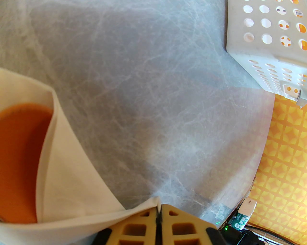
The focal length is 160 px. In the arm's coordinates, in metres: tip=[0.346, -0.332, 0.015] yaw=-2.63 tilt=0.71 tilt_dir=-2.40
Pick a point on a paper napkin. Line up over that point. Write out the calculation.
Paper napkin: at (72, 179)
Going straight down, the gripper lands at: (141, 198)
Error right in the picture ≈ -0.039 m
Error up in the picture ≈ 0.036 m
Picture right, in the arm's axes = (cos(yaw), sin(yaw)) = (cos(-2.63), sin(-2.63)) = (-0.872, -0.490)
Picture up, in the arm's axes = (-sin(yaw), cos(yaw)) = (0.490, -0.872)
Move = error right · picture right + error up · picture up = -0.039 · (-0.872, -0.490) + 0.036 · (0.490, -0.872) = (0.052, -0.012) m
Target = tip + move = (0.346, -0.332) + (0.052, -0.012) = (0.398, -0.344) m
Distance to move = √(0.052² + (-0.012)²) = 0.053 m
Lined up before the move (within 0.02 m)? 0.053 ≥ 0.02, so no
